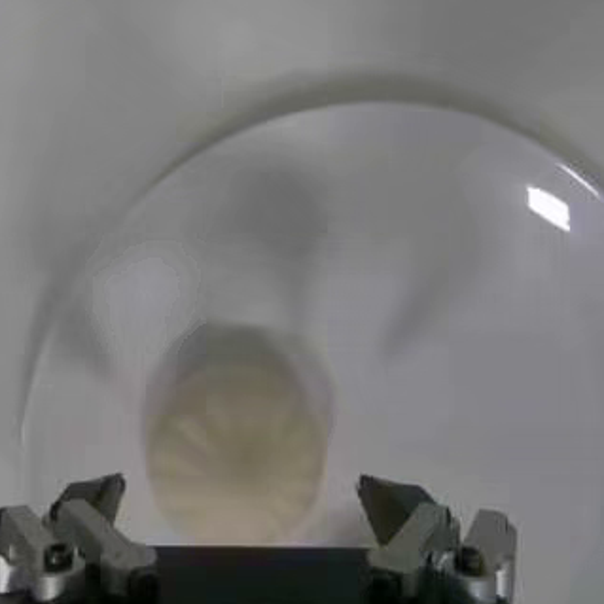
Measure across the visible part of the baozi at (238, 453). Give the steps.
Actual span ≈ 8.2 cm
Endpoints: (148, 453), (322, 453)
Span in the image = 322 − 148 = 174 px
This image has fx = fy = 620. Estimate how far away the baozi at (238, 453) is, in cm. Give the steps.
Distance from the camera = focal length × actual span ÷ span in the image = 620 × 8.2 ÷ 174 = 29.2 cm
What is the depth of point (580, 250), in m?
0.284
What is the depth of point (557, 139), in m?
0.301
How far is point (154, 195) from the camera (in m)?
0.260
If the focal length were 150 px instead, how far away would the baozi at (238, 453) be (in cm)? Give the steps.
Distance from the camera = focal length × actual span ÷ span in the image = 150 × 8.2 ÷ 174 = 7.1 cm
